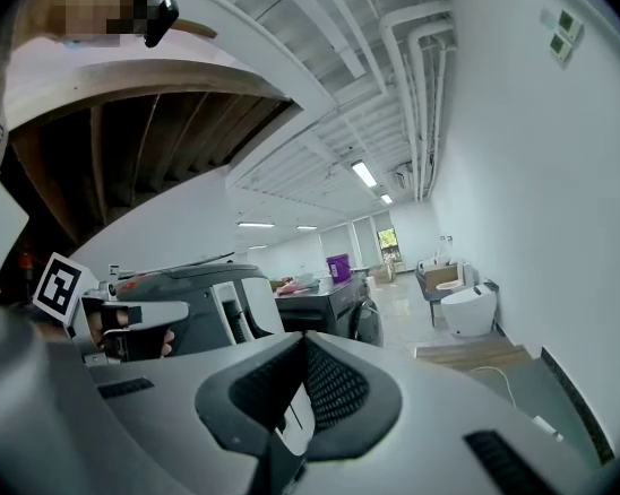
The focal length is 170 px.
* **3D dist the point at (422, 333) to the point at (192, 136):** 11 ft
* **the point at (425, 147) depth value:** 6 ft
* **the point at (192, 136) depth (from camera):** 3 ft
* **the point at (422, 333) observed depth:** 6 ft
